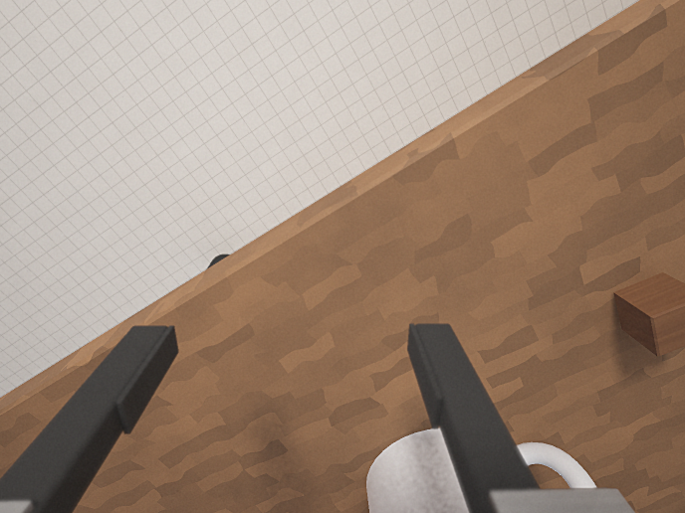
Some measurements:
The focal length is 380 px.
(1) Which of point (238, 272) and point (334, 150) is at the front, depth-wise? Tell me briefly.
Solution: Point (238, 272) sits closer.
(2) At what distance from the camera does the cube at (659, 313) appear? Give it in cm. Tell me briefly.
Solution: About 16.8 centimetres.
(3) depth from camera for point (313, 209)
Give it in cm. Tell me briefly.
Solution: Roughly 18.2 centimetres from the viewpoint.
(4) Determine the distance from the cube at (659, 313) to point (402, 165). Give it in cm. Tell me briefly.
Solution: Straight line: 12.9 centimetres.
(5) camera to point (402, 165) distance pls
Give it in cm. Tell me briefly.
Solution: Somewhere near 16.1 centimetres.
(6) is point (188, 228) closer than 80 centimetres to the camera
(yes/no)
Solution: no
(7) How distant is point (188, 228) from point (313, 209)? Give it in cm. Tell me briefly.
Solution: I get 92.3 centimetres.
